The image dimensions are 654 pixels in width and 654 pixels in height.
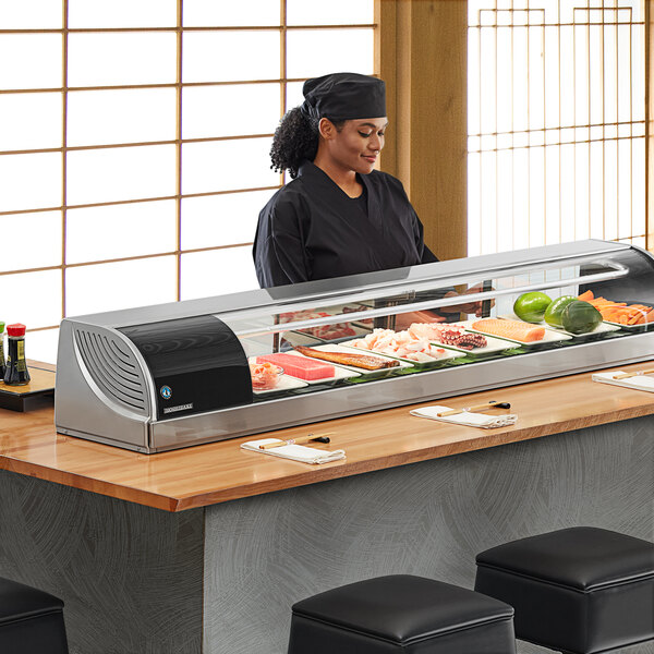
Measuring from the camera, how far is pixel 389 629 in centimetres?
369

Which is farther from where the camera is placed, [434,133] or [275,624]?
[434,133]

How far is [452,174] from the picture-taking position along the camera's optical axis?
32.1 ft

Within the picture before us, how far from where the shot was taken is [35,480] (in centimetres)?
472

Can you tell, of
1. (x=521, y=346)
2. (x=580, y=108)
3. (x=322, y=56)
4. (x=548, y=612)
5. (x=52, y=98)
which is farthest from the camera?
(x=580, y=108)

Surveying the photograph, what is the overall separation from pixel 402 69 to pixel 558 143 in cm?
221

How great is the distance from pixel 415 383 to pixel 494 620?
1.33m

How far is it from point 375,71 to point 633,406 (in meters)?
4.67

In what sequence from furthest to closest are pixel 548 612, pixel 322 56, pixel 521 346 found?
pixel 322 56 → pixel 521 346 → pixel 548 612

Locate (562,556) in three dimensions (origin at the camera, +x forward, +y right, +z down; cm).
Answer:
(434, 51, 49)

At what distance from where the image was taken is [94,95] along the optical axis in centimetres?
797

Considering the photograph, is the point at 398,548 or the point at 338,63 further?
the point at 338,63

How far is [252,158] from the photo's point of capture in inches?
353

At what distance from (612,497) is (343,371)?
0.93 metres

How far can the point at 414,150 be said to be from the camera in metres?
9.48

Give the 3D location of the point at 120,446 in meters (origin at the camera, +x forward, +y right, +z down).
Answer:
(4.50, -0.46, 0.27)

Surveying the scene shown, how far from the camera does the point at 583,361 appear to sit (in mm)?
5711

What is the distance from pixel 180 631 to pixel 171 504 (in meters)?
0.45

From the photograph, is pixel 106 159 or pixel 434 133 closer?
pixel 106 159

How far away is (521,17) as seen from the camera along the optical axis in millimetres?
10956

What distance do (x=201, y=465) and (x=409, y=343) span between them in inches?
44.1

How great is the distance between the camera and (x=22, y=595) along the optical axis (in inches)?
162

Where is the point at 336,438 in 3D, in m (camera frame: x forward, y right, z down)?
(4.66, 0.02, 0.26)
